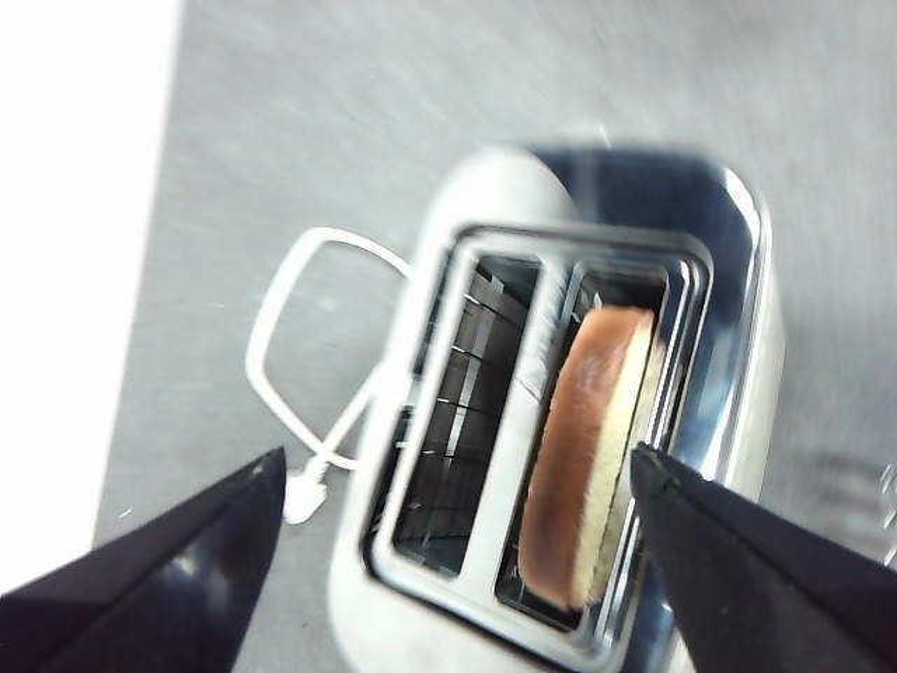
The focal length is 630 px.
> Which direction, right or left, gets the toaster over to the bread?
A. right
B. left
A
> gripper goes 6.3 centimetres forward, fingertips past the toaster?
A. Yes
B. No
B
